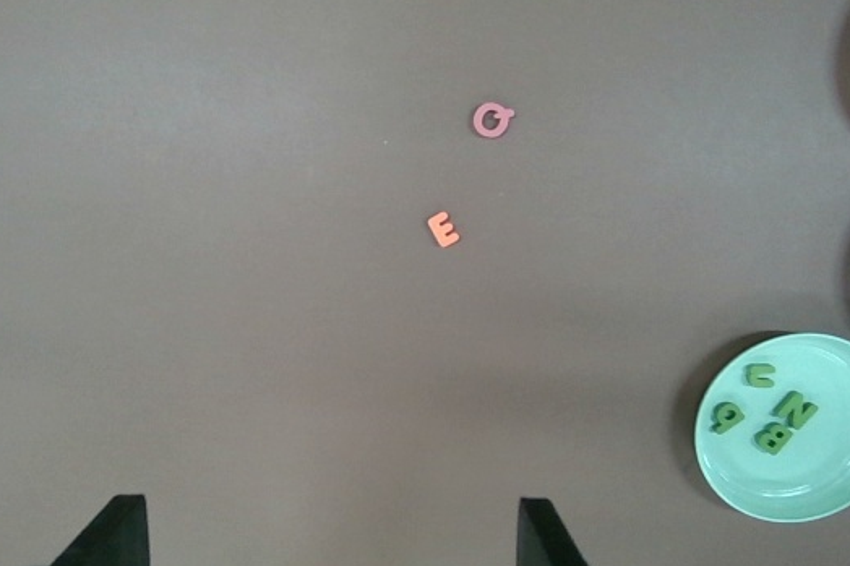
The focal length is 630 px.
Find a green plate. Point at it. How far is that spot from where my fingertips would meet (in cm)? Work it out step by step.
Where the fingertips would meet: at (332, 533), depth ≈ 16.4 cm
Green plate: at (790, 427), depth ≈ 63.7 cm
Forward = object depth − fingertip depth = 63.7 − 16.4 = 47.3 cm
Right of the fingertips ≈ 43.8 cm
Down from the fingertips ≈ 7.3 cm
Total distance = √(forward² + right² + down²) = √(47.3² + 43.8² + 7.3²) = 64.9 cm
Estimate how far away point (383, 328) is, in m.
0.650
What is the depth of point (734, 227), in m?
0.618
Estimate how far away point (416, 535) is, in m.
0.686
